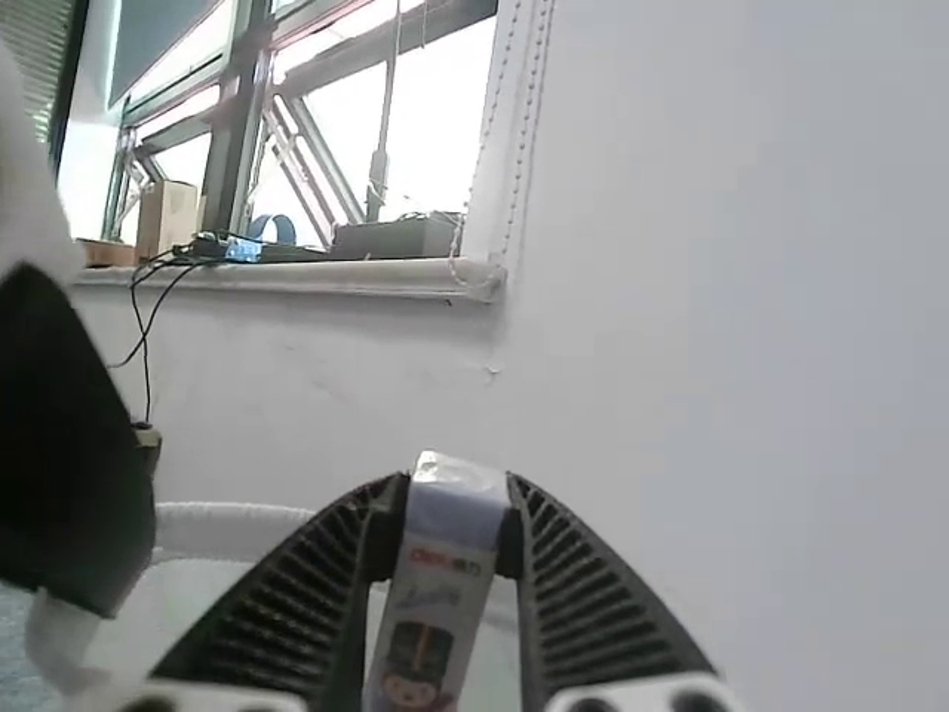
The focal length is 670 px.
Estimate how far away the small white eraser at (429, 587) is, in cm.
11.9
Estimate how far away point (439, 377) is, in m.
0.580
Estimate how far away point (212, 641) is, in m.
0.081
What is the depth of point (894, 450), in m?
0.330
